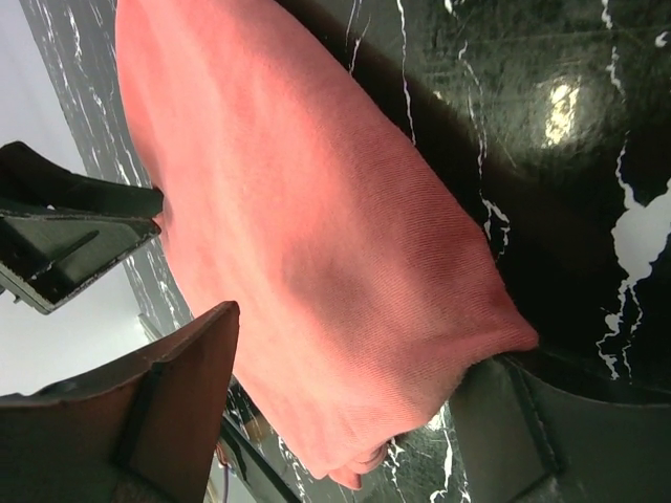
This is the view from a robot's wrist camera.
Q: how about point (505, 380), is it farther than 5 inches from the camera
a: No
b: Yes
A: a
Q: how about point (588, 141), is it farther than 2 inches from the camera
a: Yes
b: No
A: a
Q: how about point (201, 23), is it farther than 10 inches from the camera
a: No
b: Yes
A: a
